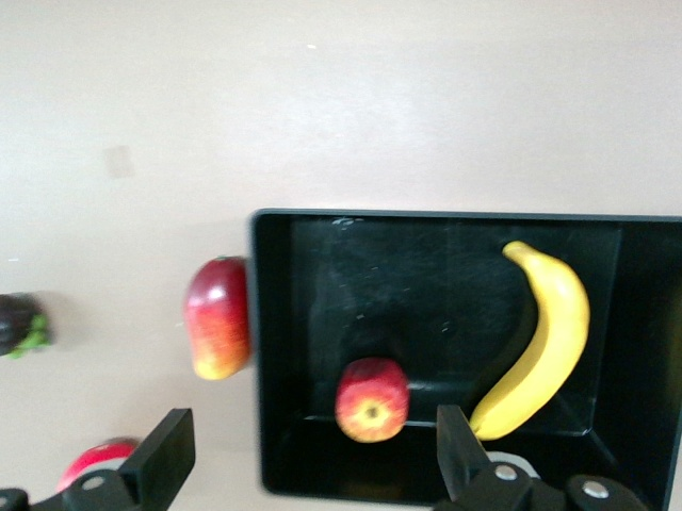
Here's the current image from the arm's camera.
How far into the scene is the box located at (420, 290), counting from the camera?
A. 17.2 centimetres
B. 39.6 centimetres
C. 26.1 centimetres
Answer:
B. 39.6 centimetres
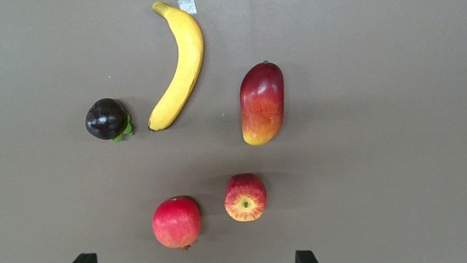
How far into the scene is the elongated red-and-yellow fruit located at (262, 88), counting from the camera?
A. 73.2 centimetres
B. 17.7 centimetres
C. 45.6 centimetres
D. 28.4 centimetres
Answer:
C. 45.6 centimetres
